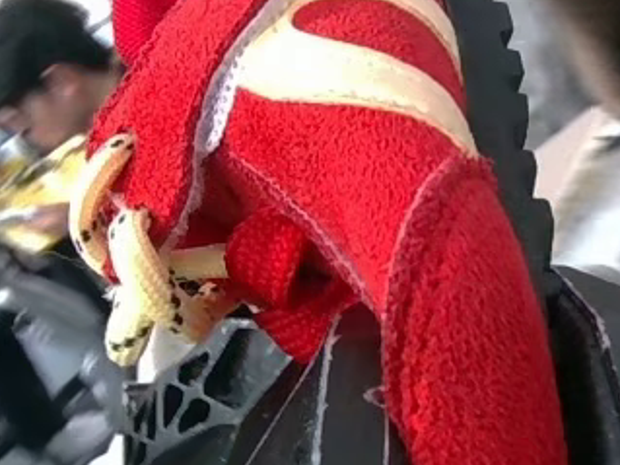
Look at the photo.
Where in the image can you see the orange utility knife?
not in frame

Locate a shoe with one point.
(368, 143)

